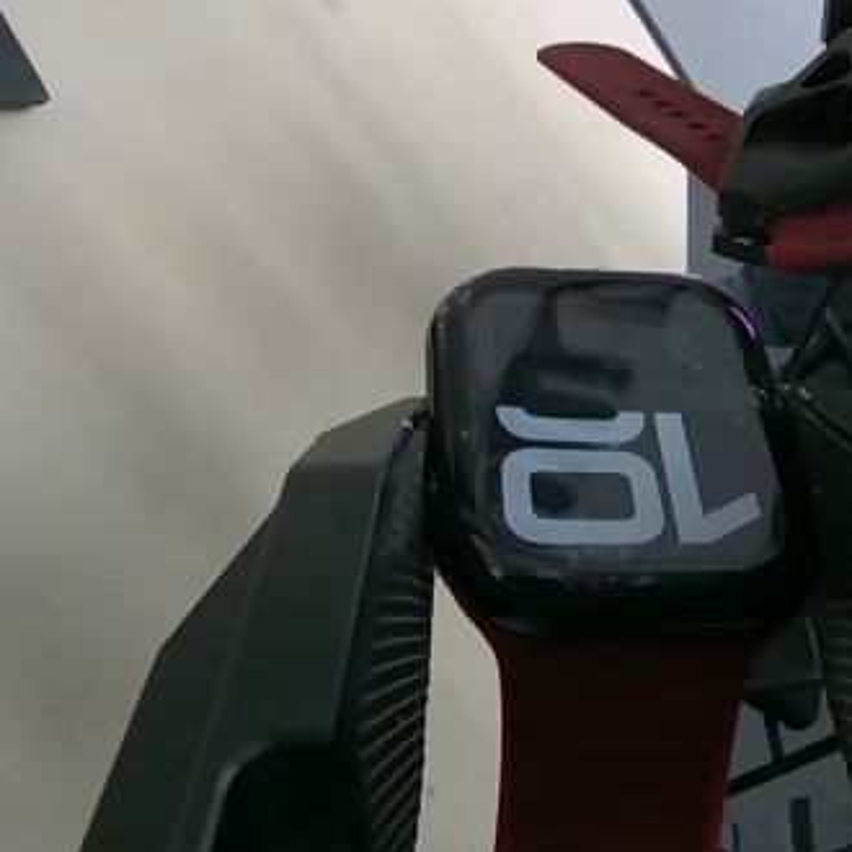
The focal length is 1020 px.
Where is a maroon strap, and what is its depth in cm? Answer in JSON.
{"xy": [615, 726], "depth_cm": 8.8}
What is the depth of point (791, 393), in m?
0.099
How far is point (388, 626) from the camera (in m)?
0.069
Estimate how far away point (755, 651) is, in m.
0.086
